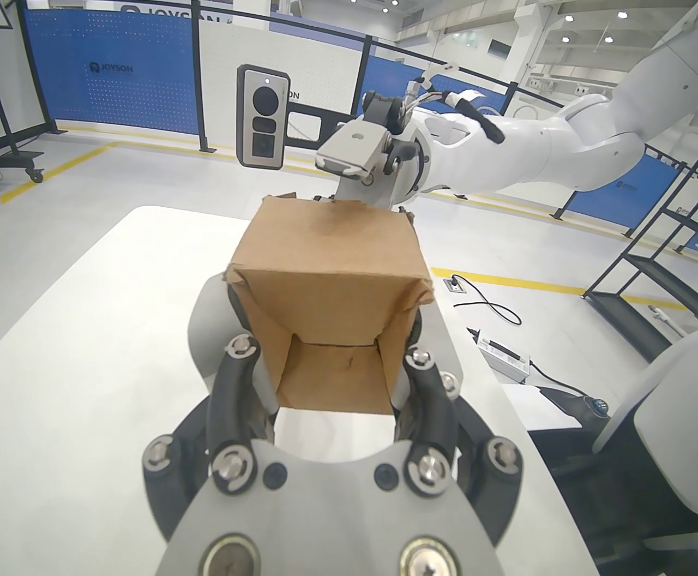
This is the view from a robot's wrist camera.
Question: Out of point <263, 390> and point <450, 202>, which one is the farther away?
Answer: Point <450, 202>.

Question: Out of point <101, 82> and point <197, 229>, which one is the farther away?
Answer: Point <101, 82>.

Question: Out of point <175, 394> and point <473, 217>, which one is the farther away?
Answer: Point <473, 217>.

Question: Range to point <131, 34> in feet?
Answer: 6.3 ft.

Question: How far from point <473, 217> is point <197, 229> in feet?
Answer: 9.4 ft.

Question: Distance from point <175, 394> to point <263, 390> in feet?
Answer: 0.7 ft.

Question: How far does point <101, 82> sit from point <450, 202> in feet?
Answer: 11.8 ft.

